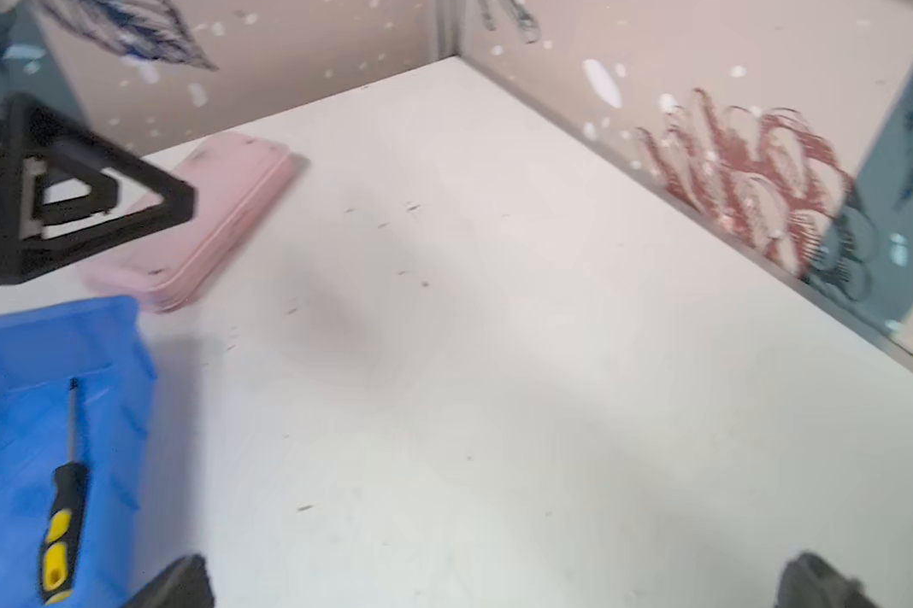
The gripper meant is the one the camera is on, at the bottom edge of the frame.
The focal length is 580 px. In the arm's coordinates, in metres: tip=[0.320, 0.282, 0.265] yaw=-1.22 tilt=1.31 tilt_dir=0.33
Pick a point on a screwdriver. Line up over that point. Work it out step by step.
Screwdriver: pixel (59, 552)
Where the gripper would land: below the image
Offset right in the image ≈ -0.217 m
Offset up in the image ≈ 0.091 m
Image right, in the arm's axes = (cos(yaw), sin(yaw)) = (cos(-1.22), sin(-1.22)) = (0.344, -0.939)
Image up, in the arm's axes = (-sin(yaw), cos(yaw)) = (0.939, 0.344)
Move = offset right × image right + offset up × image up = -0.217 × (0.344, -0.939) + 0.091 × (0.939, 0.344) = (0.011, 0.235) m
New position = tip + move = (0.320, 0.282) + (0.011, 0.235) = (0.331, 0.517) m
Distance to move = √(0.011² + 0.235²) = 0.235 m
Already lined up (within 0.02 m)? 0.235 ≥ 0.02, so no
